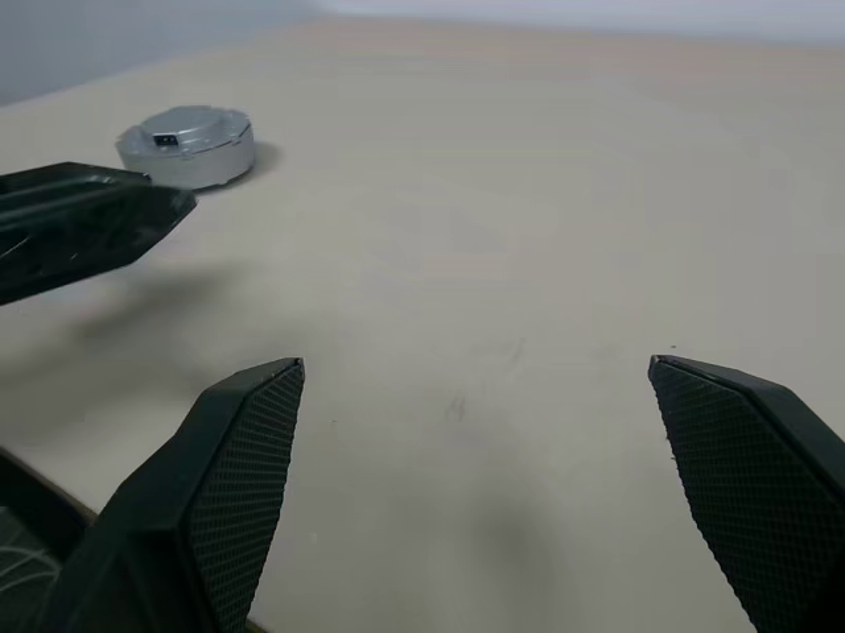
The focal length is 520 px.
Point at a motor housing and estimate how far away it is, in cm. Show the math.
Position in the image: (185, 154)
Opposite edges: (116, 147), (255, 147)
Size in the image = 255 − 116 = 139 px
Physical size ≈ 8.2 cm
Distance from the camera = focal length × physical size / size in the image = 520 × 8.2 / 139 = 30.7 cm
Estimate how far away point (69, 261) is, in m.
0.156
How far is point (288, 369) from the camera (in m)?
0.096
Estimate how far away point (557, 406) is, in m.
0.181
